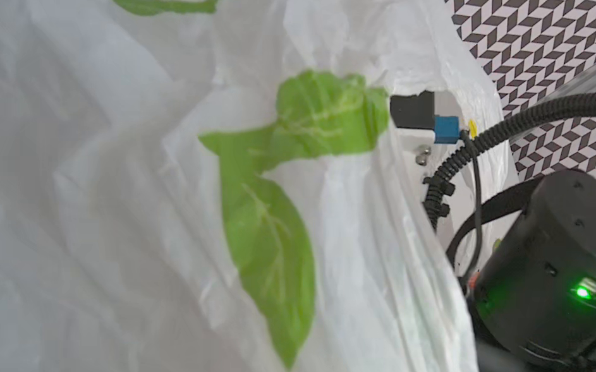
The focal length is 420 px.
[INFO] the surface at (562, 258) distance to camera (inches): 5
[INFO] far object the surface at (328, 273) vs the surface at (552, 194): surface at (552, 194)
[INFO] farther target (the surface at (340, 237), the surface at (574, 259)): surface at (574, 259)
